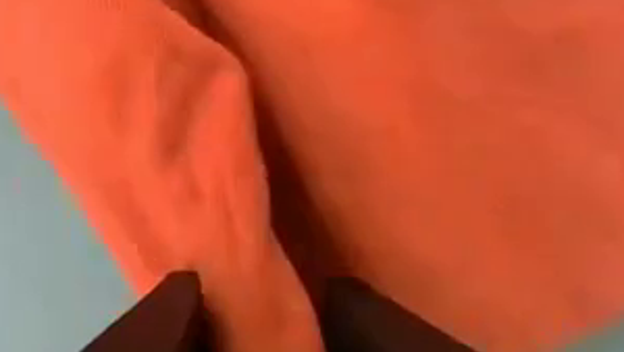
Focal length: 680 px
**Question:** Estimate how far from the lens point [593, 203] is.
**Answer:** 0.125 meters

**Question:** Give me the range from the camera to point [456, 84].
**Answer:** 0.125 meters

**Question:** How far from the camera would you say point [602, 153] is?
**Answer:** 0.124 meters

**Question:** Point [479, 242] is how far from the camera?
**Answer:** 0.126 meters

**Question:** In this picture, how far from the camera is point [269, 32]?
**Answer:** 0.125 meters

**Question:** Roughly how far is point [138, 159] from point [593, 203] in the actual scene?
**Answer:** 0.078 meters

**Question:** How far back from the lens is point [558, 48]?
**Answer:** 0.123 meters

**Question:** Please tell me the depth of point [138, 159] as seen from the camera.
**Answer:** 0.113 meters

